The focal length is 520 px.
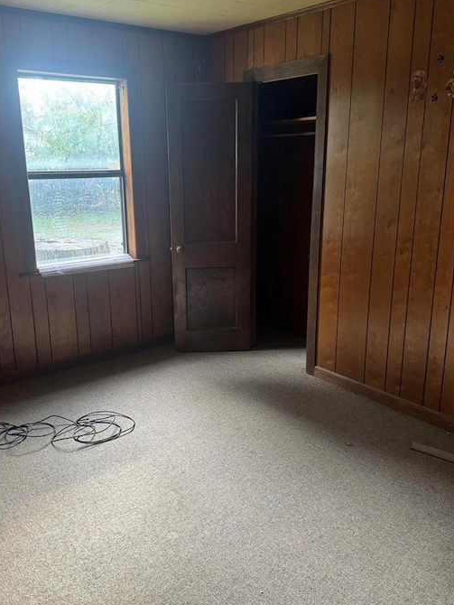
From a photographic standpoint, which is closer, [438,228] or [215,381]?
[438,228]

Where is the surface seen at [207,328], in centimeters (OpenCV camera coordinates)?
(-17, 22, 442)

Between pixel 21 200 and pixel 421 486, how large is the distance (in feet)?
10.1

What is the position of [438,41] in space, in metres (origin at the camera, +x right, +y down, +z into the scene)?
(1.16, -1.43, 2.88)

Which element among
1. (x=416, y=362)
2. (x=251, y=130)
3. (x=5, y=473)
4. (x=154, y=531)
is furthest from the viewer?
(x=251, y=130)

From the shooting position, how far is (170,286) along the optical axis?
4577 mm

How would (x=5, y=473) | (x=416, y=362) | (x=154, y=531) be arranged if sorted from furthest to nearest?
(x=416, y=362), (x=5, y=473), (x=154, y=531)

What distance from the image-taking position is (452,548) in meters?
2.19

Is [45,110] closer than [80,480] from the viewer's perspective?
No

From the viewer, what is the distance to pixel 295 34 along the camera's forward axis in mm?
3654

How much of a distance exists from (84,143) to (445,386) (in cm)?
304

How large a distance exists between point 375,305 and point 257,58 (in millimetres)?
2103

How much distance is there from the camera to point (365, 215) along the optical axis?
11.2ft

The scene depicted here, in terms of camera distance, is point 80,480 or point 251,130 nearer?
point 80,480

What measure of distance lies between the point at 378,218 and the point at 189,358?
6.21ft

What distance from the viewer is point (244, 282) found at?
14.2ft

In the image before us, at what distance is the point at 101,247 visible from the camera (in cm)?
420

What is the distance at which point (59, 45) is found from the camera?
3608 millimetres

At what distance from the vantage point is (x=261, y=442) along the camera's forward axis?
3.00 meters

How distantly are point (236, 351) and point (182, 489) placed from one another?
1.98 m

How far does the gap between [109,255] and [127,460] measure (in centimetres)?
196

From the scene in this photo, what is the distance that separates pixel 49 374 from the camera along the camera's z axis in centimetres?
395

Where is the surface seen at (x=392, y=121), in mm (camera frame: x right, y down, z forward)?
(1000, -1098, 3176)
